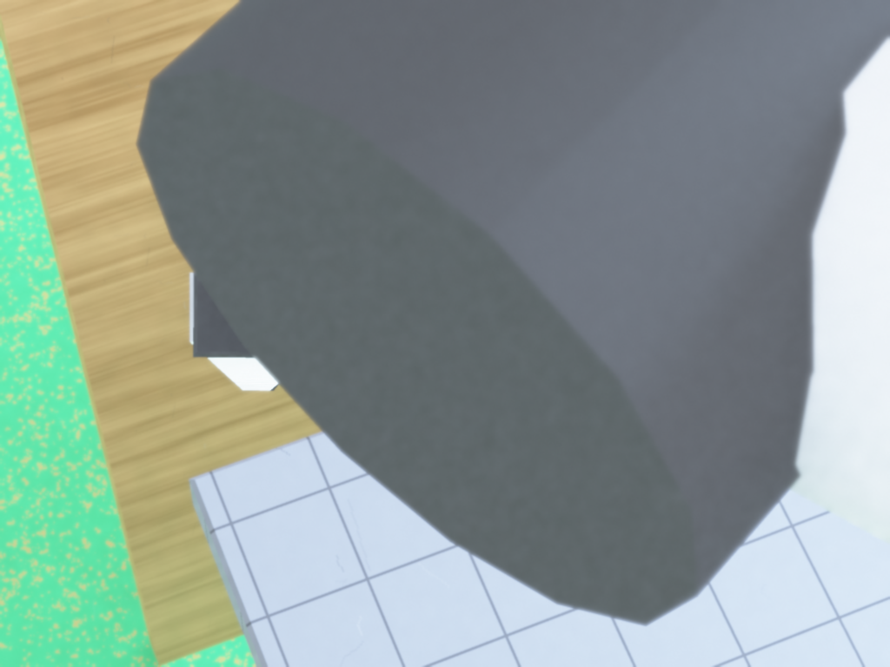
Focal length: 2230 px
The distance from the camera to the point at (56,408) is 165.9 centimetres.
The depth at the point at (734,314) is 24.2 centimetres.
The point at (95,527) appears at a camera distance of 161.8 centimetres.
